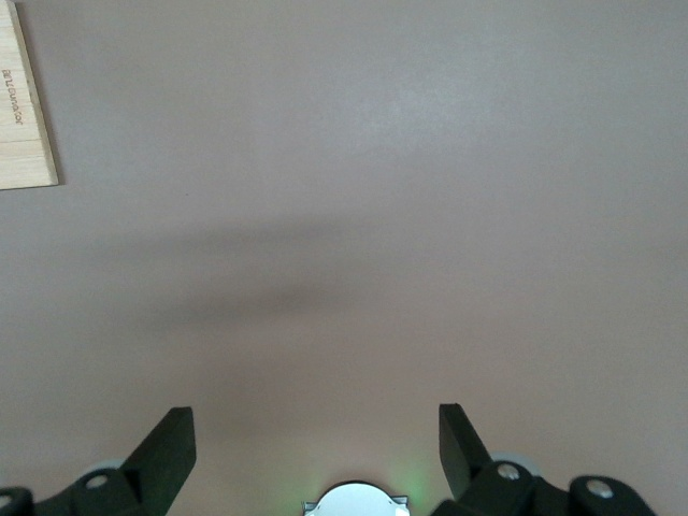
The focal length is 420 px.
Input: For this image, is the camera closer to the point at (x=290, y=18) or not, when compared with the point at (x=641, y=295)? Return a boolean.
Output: True
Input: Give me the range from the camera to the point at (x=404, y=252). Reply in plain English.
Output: I'd estimate 0.623 metres.
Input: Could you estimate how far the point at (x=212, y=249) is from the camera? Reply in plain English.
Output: About 0.626 metres.
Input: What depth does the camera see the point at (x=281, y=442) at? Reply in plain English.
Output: 0.702 metres, roughly.
